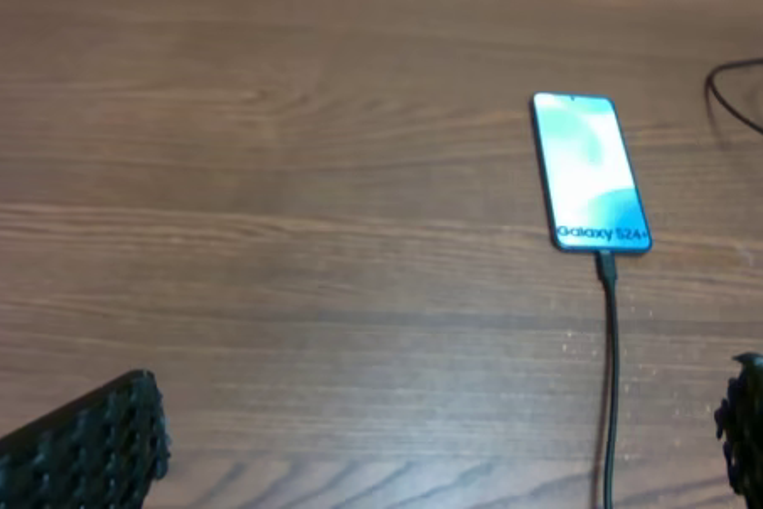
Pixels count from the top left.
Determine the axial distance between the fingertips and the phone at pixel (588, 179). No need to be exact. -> approximately 33 cm
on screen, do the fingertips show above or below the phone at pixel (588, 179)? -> below
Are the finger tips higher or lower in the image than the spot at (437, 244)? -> lower
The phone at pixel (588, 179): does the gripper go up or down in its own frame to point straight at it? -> down
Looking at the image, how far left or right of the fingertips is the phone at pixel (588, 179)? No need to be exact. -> 13 cm to the right
